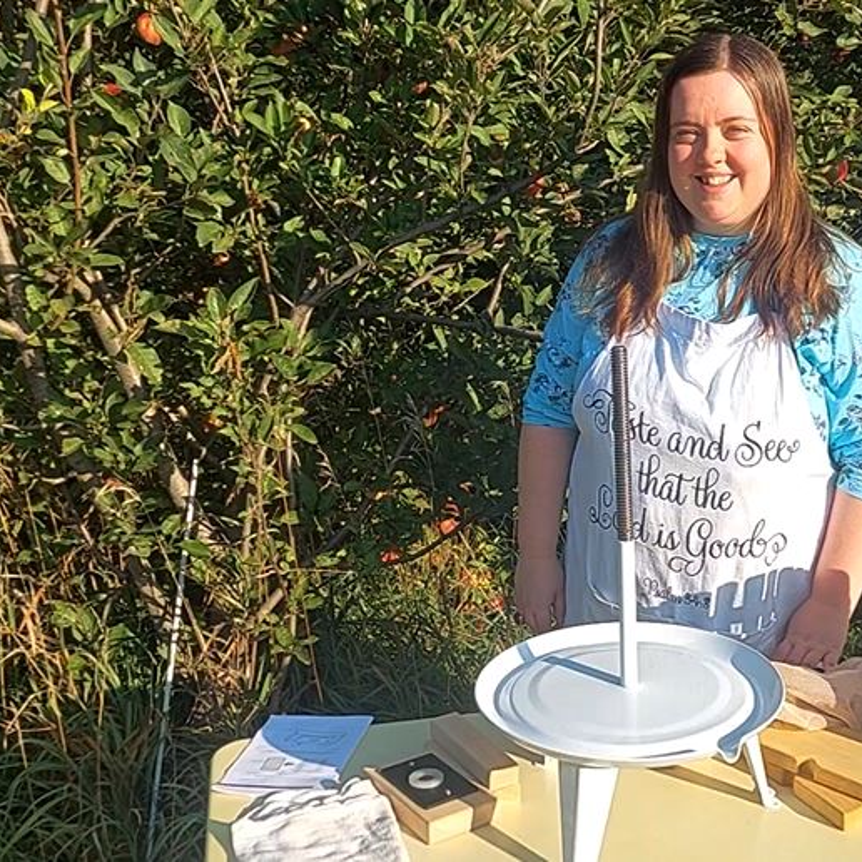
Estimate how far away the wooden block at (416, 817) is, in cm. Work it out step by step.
Opposite edges: (364, 772), (495, 799)
Real size ≈ 17.6 cm
Size in pixels = √((495 − 364)² + (799 − 772)²) = 134 px
Focal length ≈ 1430 px
Distance = focal length × real size / size in pixels = 1430 × 17.6 / 134 = 187.8 cm
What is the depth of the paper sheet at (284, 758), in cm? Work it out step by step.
Opposite edges: (213, 787), (373, 719)
Real size ≈ 25.7 cm
Size in pixels = √((373 − 213)² + (787 − 719)²) = 174 px
Distance = focal length × real size / size in pixels = 1430 × 25.7 / 174 = 211.2 cm
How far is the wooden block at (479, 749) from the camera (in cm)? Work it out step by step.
Opposite edges: (433, 719), (518, 786)
Real size ≈ 15.2 cm
Size in pixels = √((518 − 433)² + (786 − 719)²) = 108 px
Distance = focal length × real size / size in pixels = 1430 × 15.2 / 108 = 201.3 cm
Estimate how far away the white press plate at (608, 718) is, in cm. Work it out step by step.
Opposite edges: (473, 695), (782, 695)
Real size ≈ 38.9 cm
Size in pixels = 782 − 473 = 309 px
Distance = focal length × real size / size in pixels = 1430 × 38.9 / 309 = 180.0 cm
